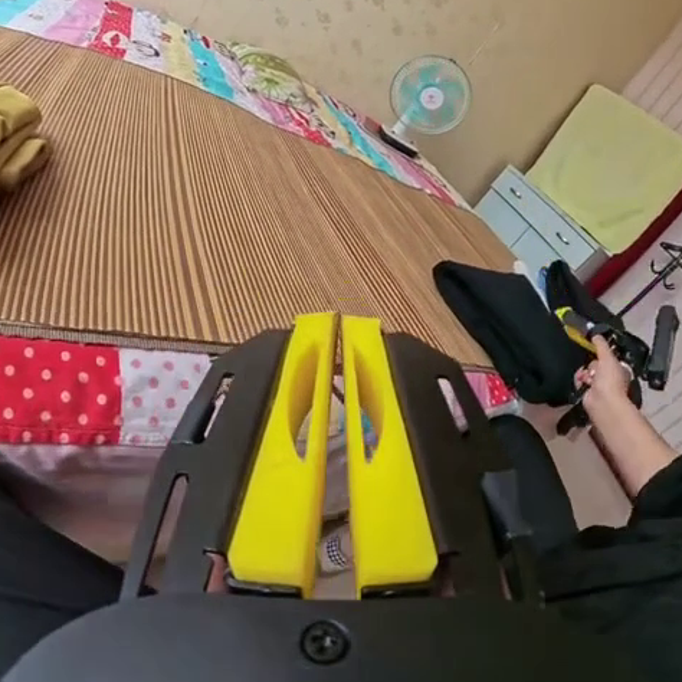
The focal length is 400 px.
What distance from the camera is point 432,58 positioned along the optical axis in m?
1.52

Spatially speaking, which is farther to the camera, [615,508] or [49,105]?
[615,508]

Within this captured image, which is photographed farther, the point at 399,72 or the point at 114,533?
the point at 399,72

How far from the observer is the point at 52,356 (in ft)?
0.93

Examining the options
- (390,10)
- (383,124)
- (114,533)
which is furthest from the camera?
(383,124)

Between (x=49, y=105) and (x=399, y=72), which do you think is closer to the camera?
(x=49, y=105)

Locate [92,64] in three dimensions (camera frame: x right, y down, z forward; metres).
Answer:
(-0.538, -0.590, 0.650)

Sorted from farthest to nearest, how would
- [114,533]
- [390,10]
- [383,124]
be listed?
[383,124] → [390,10] → [114,533]

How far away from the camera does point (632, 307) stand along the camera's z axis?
222.3cm

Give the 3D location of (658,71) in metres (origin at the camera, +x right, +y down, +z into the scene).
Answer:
(2.338, -1.966, 2.003)

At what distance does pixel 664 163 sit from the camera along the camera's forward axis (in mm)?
1836

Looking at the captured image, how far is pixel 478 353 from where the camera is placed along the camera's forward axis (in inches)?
29.15

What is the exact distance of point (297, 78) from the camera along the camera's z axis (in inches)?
54.83

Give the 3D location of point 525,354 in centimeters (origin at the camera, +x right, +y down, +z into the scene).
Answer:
(34.2, 2.7, 70.5)

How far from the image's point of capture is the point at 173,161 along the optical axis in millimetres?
584

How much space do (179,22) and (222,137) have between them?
43.63 inches

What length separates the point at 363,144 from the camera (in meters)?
1.43

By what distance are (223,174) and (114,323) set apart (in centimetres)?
41.5

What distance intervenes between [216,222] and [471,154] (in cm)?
233.7

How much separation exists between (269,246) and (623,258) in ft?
8.28

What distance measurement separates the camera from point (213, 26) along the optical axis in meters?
1.35

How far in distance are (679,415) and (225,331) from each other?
9.077 feet

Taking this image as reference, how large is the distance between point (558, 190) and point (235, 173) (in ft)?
8.06
